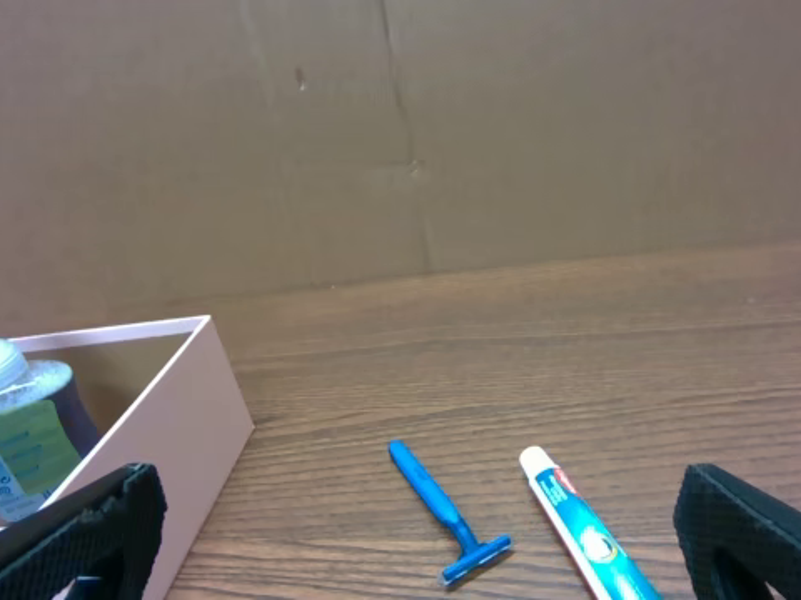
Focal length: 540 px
1. What move in the plane at right angles to the fingers makes the tool tip face the blue razor seen at [478, 552] head-on? Answer in a sentence.
The offset is 34 mm to the right and 168 mm down.
2. gripper pushed 60 mm where it points... still short of the blue razor seen at [478, 552]? Answer yes or no.
yes
